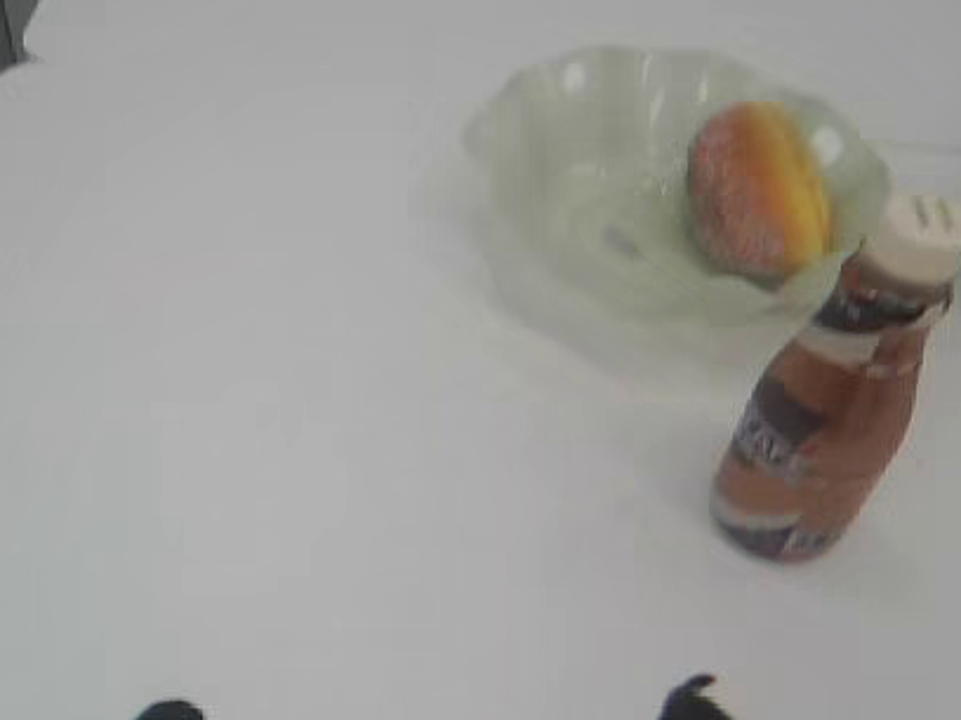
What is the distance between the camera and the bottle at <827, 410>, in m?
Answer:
0.430 m.
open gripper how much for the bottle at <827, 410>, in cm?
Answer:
5.0 cm, roughly.
